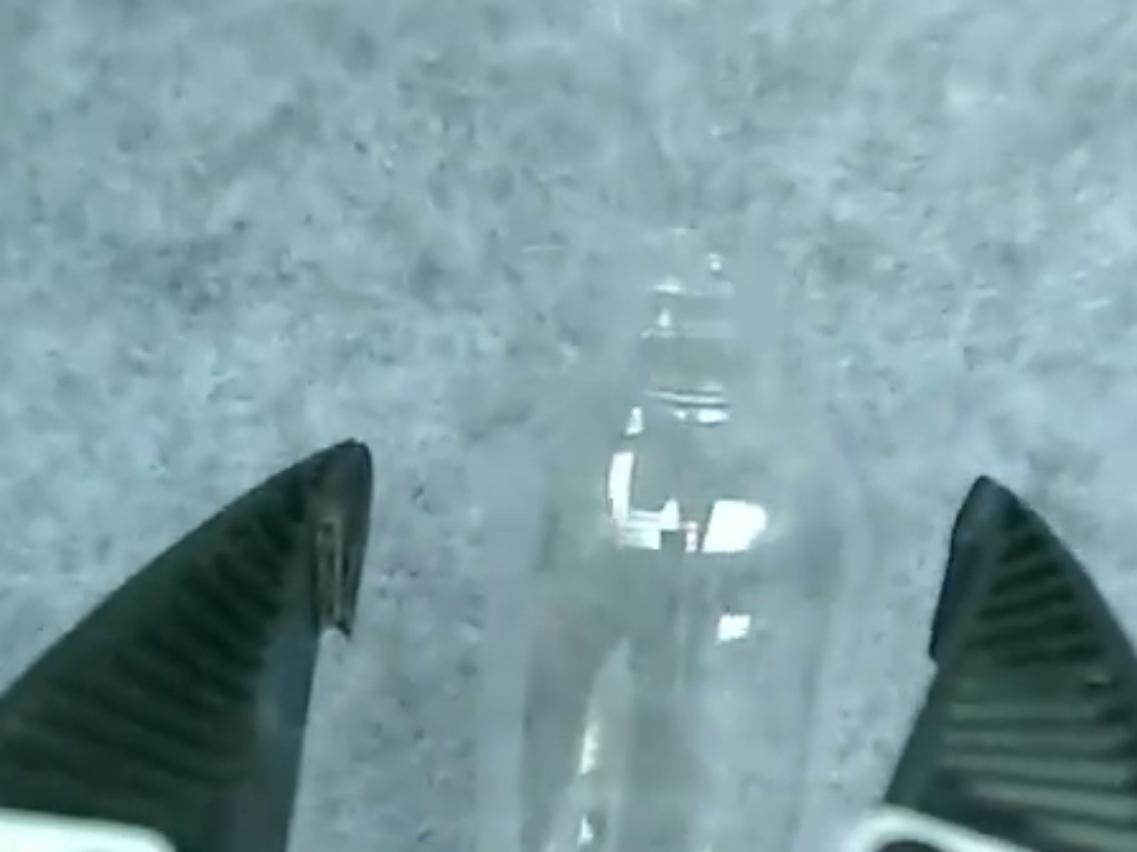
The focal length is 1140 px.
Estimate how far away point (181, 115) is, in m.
0.132
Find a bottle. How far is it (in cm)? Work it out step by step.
Position in the image: (680, 563)
Edges: (491, 550), (862, 561)
Apparent span = √((862 − 491)² + (561 − 550)²) = 371 px
Physical span ≈ 4.9 cm
Distance = focal length × physical span ÷ apparent span = 1140 × 4.9 ÷ 371 = 15.1 cm
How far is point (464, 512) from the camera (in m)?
0.149
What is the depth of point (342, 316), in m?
0.140
